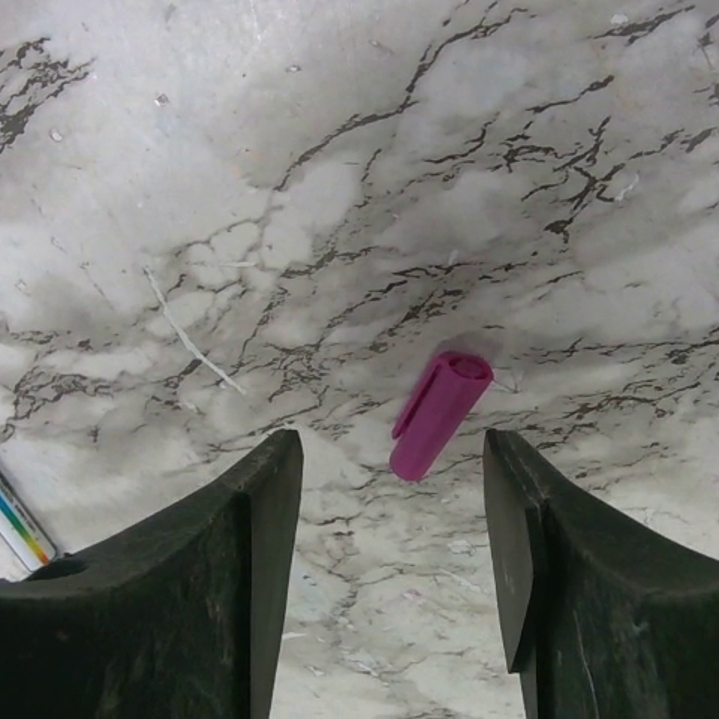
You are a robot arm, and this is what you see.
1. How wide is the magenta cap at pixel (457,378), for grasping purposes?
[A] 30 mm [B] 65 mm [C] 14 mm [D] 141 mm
C
